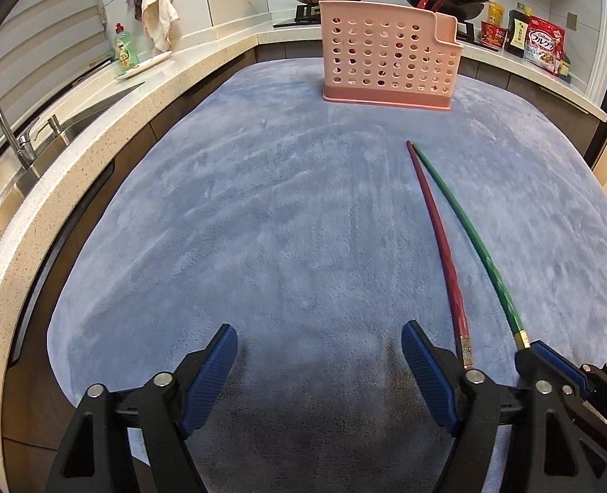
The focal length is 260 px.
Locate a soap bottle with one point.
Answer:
[124, 47]

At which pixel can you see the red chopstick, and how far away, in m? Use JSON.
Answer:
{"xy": [438, 237], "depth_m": 0.170}

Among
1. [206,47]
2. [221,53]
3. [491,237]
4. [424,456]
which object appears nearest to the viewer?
[424,456]

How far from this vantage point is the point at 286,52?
2.081ft

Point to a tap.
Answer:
(1,122)

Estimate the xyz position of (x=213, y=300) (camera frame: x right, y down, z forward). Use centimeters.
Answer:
(-5.8, 3.4, 15.9)

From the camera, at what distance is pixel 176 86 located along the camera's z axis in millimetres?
360

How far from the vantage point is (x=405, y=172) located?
0.216 m

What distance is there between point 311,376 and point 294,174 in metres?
0.162

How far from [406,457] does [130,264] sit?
23.5cm

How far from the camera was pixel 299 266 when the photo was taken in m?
0.169

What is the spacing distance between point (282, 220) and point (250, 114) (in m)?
0.200

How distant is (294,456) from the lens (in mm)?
103

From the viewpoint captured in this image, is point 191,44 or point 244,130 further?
point 191,44

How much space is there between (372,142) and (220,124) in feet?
0.631

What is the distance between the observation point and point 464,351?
0.397ft

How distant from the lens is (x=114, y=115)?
0.915 feet

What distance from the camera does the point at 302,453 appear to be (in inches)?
4.08

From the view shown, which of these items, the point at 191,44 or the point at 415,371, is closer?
the point at 415,371

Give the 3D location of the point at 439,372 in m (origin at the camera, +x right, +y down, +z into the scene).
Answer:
(0.047, 0.044, 0.074)
